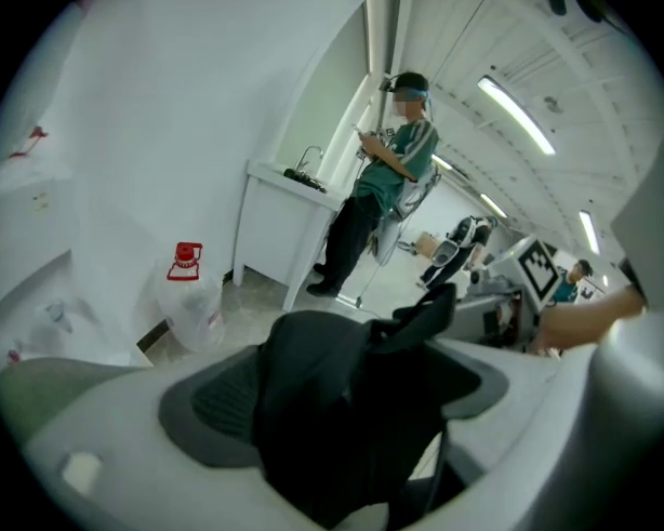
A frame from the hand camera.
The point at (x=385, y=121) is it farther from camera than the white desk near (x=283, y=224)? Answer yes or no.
yes
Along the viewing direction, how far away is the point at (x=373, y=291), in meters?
1.876 m
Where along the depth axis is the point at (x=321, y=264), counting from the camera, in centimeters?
169.3 cm
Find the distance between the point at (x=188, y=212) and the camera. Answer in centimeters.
52.4 cm
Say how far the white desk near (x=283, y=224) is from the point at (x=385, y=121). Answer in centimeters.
452.2 cm
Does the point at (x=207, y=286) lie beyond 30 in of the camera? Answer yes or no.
no
